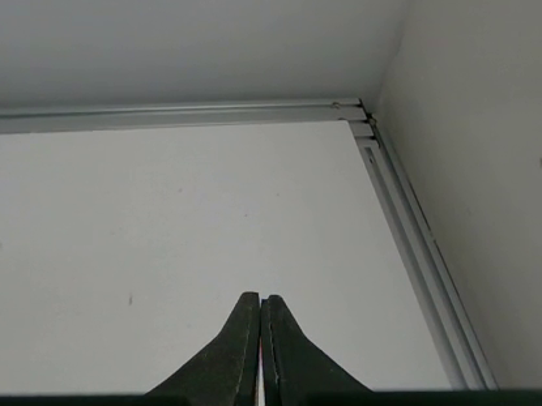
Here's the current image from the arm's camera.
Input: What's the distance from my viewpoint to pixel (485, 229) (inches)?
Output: 20 inches
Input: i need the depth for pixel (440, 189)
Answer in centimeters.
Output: 58 centimeters
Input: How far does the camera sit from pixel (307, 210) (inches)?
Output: 22 inches
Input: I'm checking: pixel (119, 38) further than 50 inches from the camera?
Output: no
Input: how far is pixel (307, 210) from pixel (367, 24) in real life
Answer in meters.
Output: 0.25 meters
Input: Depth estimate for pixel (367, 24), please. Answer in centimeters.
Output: 62 centimeters
